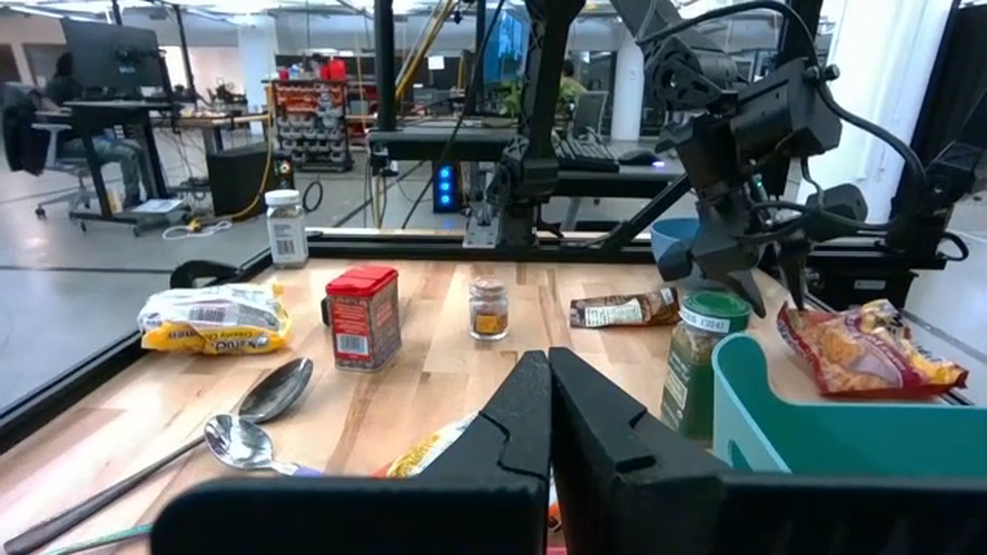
tcp to the small amber jar along the approach axis, how far
About 377 millimeters
Forward gap along the gripper's pointing direction between gripper tips and the ramen packet at (855,344)?
About 295 millimeters
How big is the gap between the gripper tips and the spoon handle at (47,531)?
About 347 millimeters
